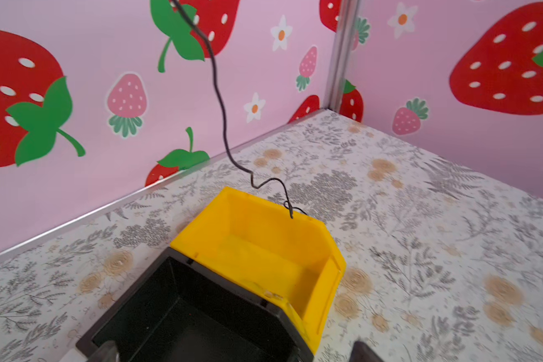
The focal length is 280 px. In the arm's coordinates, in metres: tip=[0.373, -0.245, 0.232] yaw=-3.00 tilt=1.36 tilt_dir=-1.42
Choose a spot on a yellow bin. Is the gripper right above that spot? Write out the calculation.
Yellow bin: pixel (276, 254)
Where the gripper would land: below the image
Gap right in the image ≈ 0.051 m
Gap up in the image ≈ 0.222 m
Image right, in the arm's axes = (cos(yaw), sin(yaw)) = (cos(-3.00), sin(-3.00)) = (-0.990, -0.141)
Image up, in the arm's axes = (-sin(yaw), cos(yaw)) = (0.141, -0.990)
Move = gap right * image right + gap up * image up = 0.051 * (-0.990, -0.141) + 0.222 * (0.141, -0.990) = (-0.019, -0.227) m
New position = tip + move = (0.373, -0.245) + (-0.019, -0.227) = (0.354, -0.472) m
Distance to move = sqrt((-0.019)^2 + (-0.227)^2) = 0.228 m
Lined up (within 0.02 m)? 0.228 >= 0.02, so no
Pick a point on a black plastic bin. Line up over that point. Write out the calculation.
Black plastic bin: pixel (215, 354)
Where the gripper would land: below the image
Gap right in the image ≈ -0.032 m
Gap up in the image ≈ 0.096 m
Image right, in the arm's axes = (cos(yaw), sin(yaw)) = (cos(-3.00), sin(-3.00)) = (-0.990, -0.141)
Image up, in the arm's axes = (-sin(yaw), cos(yaw)) = (0.141, -0.990)
Move = gap right * image right + gap up * image up = -0.032 * (-0.990, -0.141) + 0.096 * (0.141, -0.990) = (0.045, -0.091) m
New position = tip + move = (0.373, -0.245) + (0.045, -0.091) = (0.418, -0.336) m
Distance to move = sqrt(0.045^2 + (-0.091)^2) = 0.102 m
Lined up before moving (within 0.02 m)? 0.102 >= 0.02, so no
